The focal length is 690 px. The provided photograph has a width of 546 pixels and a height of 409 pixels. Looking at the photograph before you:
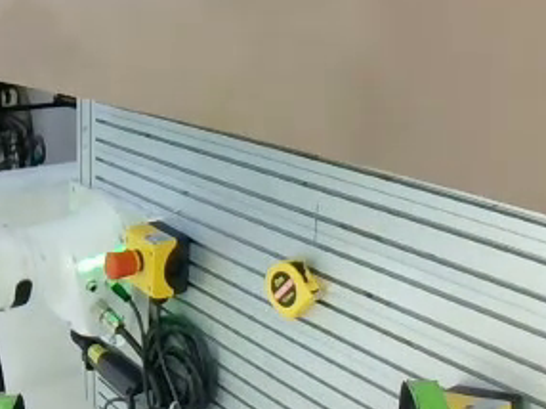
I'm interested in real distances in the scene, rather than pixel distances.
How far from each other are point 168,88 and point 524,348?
1.299ft

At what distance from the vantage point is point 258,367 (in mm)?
837

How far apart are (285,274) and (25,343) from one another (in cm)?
166.0

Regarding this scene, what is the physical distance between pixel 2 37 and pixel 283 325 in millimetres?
560

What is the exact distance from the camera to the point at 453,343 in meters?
0.616

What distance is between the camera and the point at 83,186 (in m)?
1.087

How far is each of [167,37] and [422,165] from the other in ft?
0.970

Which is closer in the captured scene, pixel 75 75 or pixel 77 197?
pixel 75 75

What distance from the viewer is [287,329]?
0.787 m

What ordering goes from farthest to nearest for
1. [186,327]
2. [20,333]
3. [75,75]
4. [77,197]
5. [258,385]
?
[20,333], [77,197], [186,327], [258,385], [75,75]

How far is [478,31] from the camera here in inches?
15.74

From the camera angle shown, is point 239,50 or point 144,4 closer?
point 239,50

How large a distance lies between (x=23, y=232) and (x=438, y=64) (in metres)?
0.681

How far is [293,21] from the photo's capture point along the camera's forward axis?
510mm

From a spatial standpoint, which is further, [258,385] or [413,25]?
[258,385]

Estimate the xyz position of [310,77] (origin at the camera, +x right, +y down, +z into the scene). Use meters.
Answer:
(0.028, -0.094, 0.508)

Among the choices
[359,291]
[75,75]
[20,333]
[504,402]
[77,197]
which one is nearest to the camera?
[504,402]

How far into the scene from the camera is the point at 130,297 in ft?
3.113

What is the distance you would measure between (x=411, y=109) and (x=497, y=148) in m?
0.068

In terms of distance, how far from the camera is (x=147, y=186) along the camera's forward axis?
0.949 metres

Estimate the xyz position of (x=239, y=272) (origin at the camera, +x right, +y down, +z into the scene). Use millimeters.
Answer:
(-40, 81, 832)

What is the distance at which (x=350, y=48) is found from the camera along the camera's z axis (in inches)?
18.71

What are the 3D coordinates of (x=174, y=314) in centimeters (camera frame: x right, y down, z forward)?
(-13.5, 15.2, 94.6)
